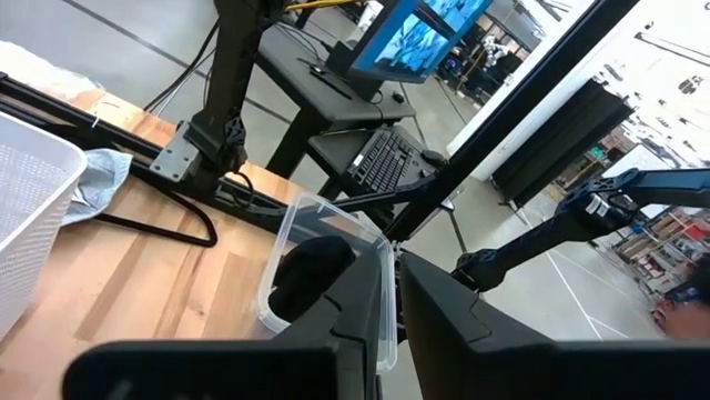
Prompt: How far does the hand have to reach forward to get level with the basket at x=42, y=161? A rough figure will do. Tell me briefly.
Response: Around 20 cm forward.

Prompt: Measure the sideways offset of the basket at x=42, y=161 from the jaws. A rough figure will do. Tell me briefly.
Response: Approximately 28 cm to the left.

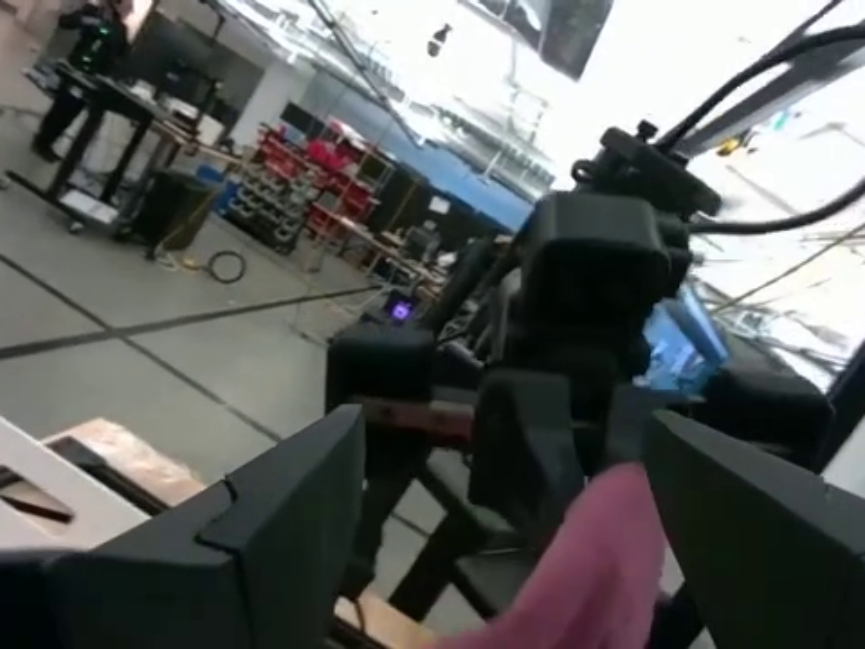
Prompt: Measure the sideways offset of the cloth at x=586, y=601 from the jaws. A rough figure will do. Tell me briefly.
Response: Approximately 2 cm to the right.

